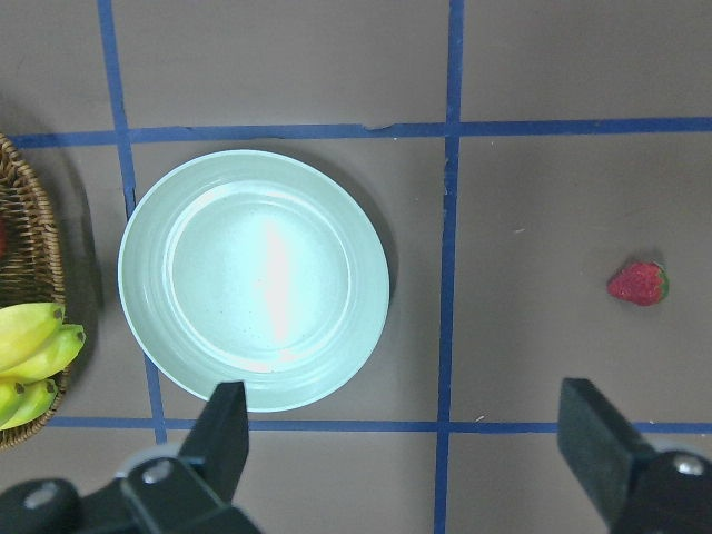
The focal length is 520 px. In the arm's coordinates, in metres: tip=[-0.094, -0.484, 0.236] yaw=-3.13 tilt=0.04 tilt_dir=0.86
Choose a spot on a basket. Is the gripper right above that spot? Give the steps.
Basket: at (30, 264)
Going straight down, the gripper lands at: (396, 241)
Offset right in the image ~ -0.283 m
Offset up in the image ~ -0.015 m
Image right, in the arm's axes = (cos(yaw), sin(yaw)) = (cos(-3.13), sin(-3.13)) = (-1.000, -0.012)
Image up, in the arm's axes = (-sin(yaw), cos(yaw)) = (0.012, -1.000)
Move = offset right * image right + offset up * image up = -0.283 * (-1.000, -0.012) + (-0.015) * (0.012, -1.000) = (0.283, 0.018) m
Target = tip + move = (-0.094, -0.484) + (0.283, 0.018) = (0.189, -0.466) m
Distance to move = sqrt(0.283**2 + 0.018**2) = 0.284 m
Lined up (within 0.02 m)? 0.284 >= 0.02, so no
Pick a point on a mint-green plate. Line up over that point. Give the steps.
Mint-green plate: at (253, 269)
Going straight down, the gripper lands at: (396, 241)
Offset right in the image ~ -0.109 m
Offset up in the image ~ -0.021 m
Image right, in the arm's axes = (cos(yaw), sin(yaw)) = (cos(-3.13), sin(-3.13)) = (-1.000, -0.012)
Image up, in the arm's axes = (-sin(yaw), cos(yaw)) = (0.012, -1.000)
Move = offset right * image right + offset up * image up = -0.109 * (-1.000, -0.012) + (-0.021) * (0.012, -1.000) = (0.109, 0.022) m
Target = tip + move = (-0.094, -0.484) + (0.109, 0.022) = (0.015, -0.462) m
Distance to move = sqrt(0.109**2 + 0.022**2) = 0.111 m
Lined up before moving (within 0.02 m)? 0.111 >= 0.02, so no
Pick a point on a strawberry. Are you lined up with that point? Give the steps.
Strawberry: at (641, 284)
Going straight down, the gripper lands at: (396, 241)
Offset right in the image ~ 0.172 m
Offset up in the image ~ -0.027 m
Image right, in the arm's axes = (cos(yaw), sin(yaw)) = (cos(-3.13), sin(-3.13)) = (-1.000, -0.012)
Image up, in the arm's axes = (-sin(yaw), cos(yaw)) = (0.012, -1.000)
Move = offset right * image right + offset up * image up = 0.172 * (-1.000, -0.012) + (-0.027) * (0.012, -1.000) = (-0.172, 0.025) m
Target = tip + move = (-0.094, -0.484) + (-0.172, 0.025) = (-0.266, -0.459) m
Distance to move = sqrt((-0.172)**2 + 0.025**2) = 0.174 m
Lined up (within 0.02 m)? 0.174 >= 0.02, so no
